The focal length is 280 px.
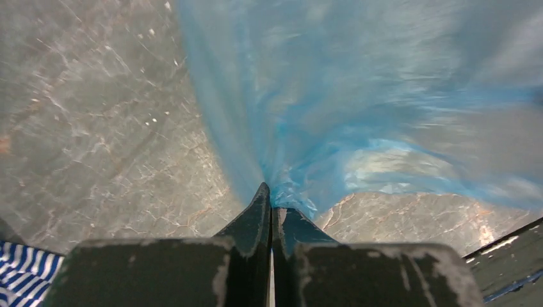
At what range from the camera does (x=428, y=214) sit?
0.301 m

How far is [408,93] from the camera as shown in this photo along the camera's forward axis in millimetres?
271

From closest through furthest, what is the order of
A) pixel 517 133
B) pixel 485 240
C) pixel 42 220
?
pixel 42 220, pixel 517 133, pixel 485 240

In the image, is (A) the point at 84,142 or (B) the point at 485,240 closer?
(A) the point at 84,142

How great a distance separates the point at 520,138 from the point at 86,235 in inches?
18.09

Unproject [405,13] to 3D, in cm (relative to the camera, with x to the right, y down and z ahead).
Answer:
(12.0, -13.1, 25.4)

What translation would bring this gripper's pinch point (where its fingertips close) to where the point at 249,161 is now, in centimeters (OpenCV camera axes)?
(-2.4, -1.2, 12.2)

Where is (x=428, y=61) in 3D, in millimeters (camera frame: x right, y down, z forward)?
(148, -90, 265)

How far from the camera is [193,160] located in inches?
10.45

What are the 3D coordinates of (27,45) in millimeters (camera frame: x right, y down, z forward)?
(-211, -92, 233)

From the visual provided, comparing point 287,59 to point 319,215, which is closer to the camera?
point 287,59

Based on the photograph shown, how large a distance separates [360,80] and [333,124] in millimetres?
48

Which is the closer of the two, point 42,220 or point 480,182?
point 42,220

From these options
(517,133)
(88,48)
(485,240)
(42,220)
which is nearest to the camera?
(88,48)

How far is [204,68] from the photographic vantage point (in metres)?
0.250

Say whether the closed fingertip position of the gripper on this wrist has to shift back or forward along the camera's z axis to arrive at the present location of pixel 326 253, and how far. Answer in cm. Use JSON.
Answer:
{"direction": "back", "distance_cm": 11.7}

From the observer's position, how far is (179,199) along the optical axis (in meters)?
0.271

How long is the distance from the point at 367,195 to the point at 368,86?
0.111m

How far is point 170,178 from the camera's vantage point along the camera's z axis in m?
0.267

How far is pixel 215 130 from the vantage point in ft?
0.859

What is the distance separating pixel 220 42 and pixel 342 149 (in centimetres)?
15.3

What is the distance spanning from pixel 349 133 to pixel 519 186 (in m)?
0.209

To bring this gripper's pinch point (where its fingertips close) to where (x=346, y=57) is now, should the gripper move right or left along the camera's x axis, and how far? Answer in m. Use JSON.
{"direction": "right", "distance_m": 0.068}

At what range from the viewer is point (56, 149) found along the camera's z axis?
0.251 meters

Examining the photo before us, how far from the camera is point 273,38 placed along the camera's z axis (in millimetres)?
249

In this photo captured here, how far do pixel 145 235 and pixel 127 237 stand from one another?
0.017m

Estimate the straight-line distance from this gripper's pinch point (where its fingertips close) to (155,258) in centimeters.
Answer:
11.8
